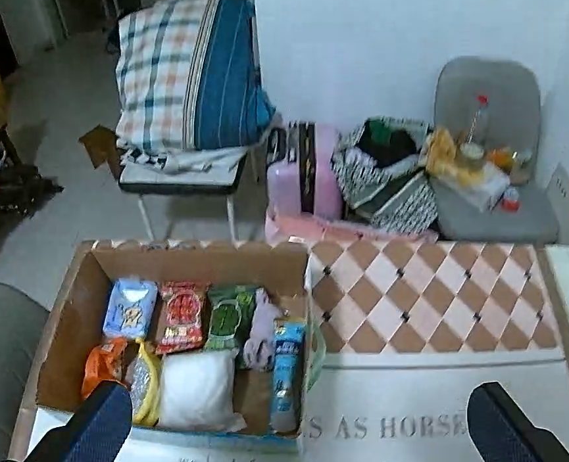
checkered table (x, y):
433,296
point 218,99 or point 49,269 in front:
point 218,99
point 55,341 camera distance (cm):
46.2
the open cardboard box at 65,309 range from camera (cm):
49.4
